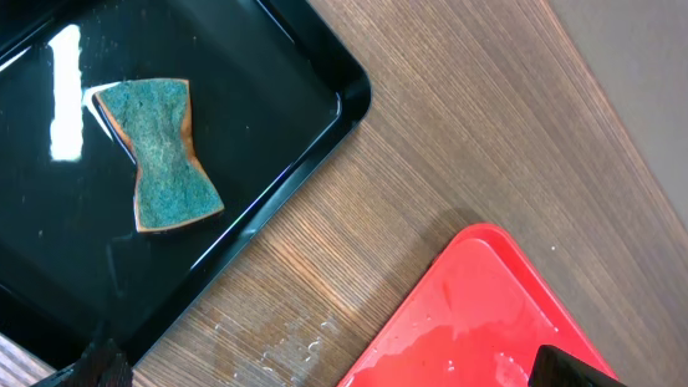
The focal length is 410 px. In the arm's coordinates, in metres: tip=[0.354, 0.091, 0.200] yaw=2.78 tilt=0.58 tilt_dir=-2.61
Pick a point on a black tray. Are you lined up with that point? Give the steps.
Black tray: at (46, 265)
Spot straight below the gripper: (221, 271)
Error right in the picture ≈ -0.104 m
Error up in the picture ≈ 0.004 m
Picture right, in the arm's axes = (cos(yaw), sin(yaw)) = (cos(2.78), sin(2.78)) = (-0.935, 0.354)
Picture up, in the arm's axes = (-sin(yaw), cos(yaw)) = (-0.354, -0.935)
Move = error right · picture right + error up · picture up = -0.104 · (-0.935, 0.354) + 0.004 · (-0.354, -0.935) = (0.096, -0.041) m
New position = tip + move = (0.354, 0.091) + (0.096, -0.041) = (0.450, 0.050) m
Length of the move = √(0.096² + (-0.041)²) = 0.104 m
Lined up (within 0.02 m)? 0.104 ≥ 0.02, so no
